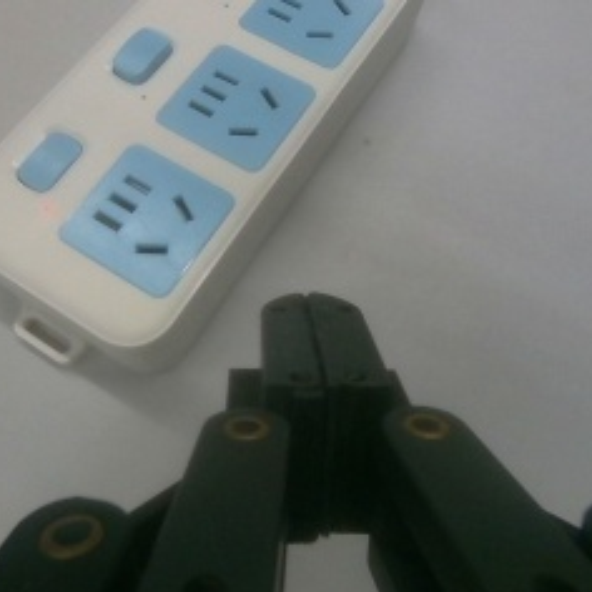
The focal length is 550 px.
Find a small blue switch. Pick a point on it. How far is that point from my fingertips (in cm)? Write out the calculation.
Where the fingertips would meet: pixel (300, 332), depth ≈ 11.2 cm
Small blue switch: pixel (46, 159), depth ≈ 14.6 cm
Forward = object depth - fingertip depth = 14.6 - 11.2 = 3.4 cm
Right of the fingertips ≈ -6.6 cm
Down from the fingertips ≈ -4.5 cm
Total distance = sqrt(forward^2 + right^2 + down^2) = sqrt(3.4^2 + (-6.6)^2 + (-4.5)^2) = 8.7 cm
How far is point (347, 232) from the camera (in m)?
0.173
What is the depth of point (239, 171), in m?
0.145
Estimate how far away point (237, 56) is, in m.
0.159
